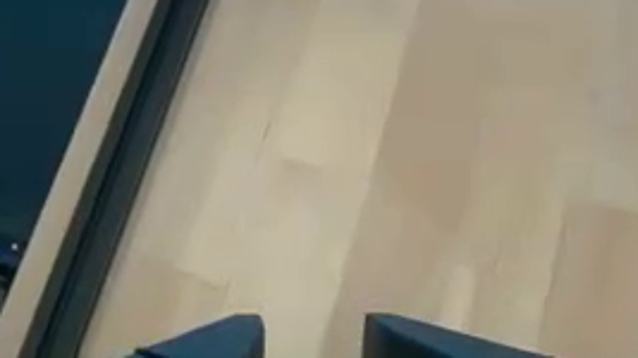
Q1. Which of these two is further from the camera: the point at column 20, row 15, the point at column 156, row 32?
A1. That would be the point at column 20, row 15.

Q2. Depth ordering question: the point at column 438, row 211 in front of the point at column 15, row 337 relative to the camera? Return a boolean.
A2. False

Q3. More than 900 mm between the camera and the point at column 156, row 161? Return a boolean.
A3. False

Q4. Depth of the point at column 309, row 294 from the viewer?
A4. About 351 mm from the camera.

